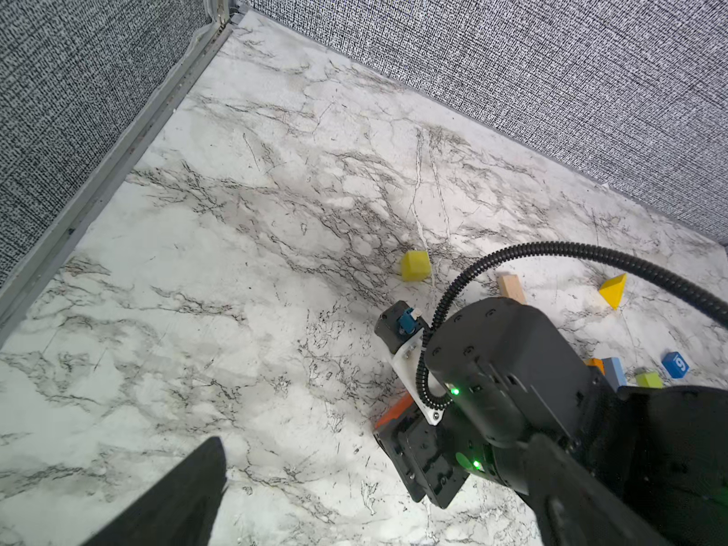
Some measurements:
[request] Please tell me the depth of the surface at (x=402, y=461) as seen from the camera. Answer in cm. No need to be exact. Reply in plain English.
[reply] The estimated depth of the surface at (x=402, y=461) from the camera is 25 centimetres.
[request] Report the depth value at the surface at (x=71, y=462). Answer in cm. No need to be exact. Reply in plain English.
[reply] The estimated depth of the surface at (x=71, y=462) from the camera is 27 centimetres.
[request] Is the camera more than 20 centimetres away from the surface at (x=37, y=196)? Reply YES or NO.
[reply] YES.
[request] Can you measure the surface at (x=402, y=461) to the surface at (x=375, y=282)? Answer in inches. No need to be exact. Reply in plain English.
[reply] The Euclidean distance from the surface at (x=402, y=461) to the surface at (x=375, y=282) measures 8 inches.
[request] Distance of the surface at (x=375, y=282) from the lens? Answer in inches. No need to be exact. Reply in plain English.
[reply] Measured from the camera, the surface at (x=375, y=282) is 16 inches away.
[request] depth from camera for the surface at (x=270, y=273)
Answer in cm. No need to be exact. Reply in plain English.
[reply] The surface at (x=270, y=273) lies at roughly 37 centimetres from the camera.
